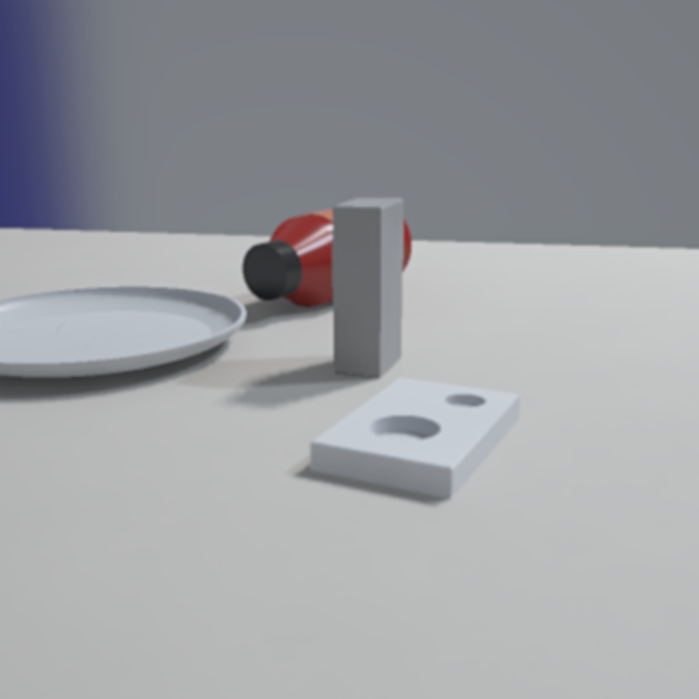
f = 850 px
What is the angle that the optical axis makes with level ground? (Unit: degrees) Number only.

16

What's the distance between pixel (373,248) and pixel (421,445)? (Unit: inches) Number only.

4.1

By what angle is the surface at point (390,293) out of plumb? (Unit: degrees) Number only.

0

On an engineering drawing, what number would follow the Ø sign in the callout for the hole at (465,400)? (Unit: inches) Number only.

0.6

